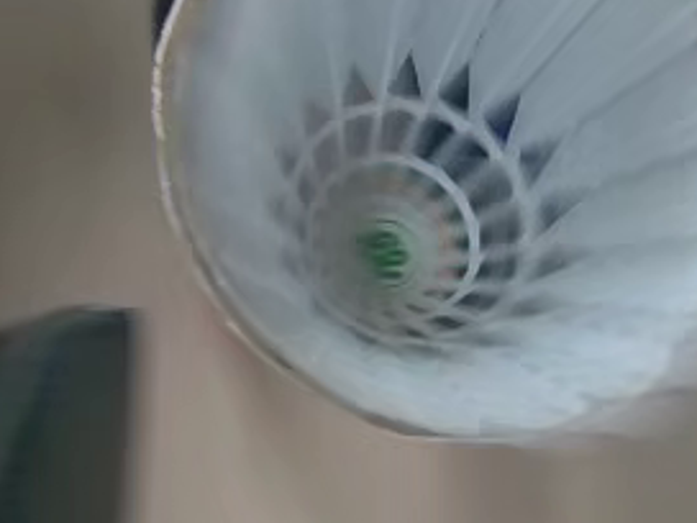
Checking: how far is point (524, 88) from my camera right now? 14.7 cm
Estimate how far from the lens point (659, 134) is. 13.5 cm
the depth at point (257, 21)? 12.6 cm
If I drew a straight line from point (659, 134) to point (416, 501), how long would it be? 11.3 cm
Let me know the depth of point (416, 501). 21.9 cm
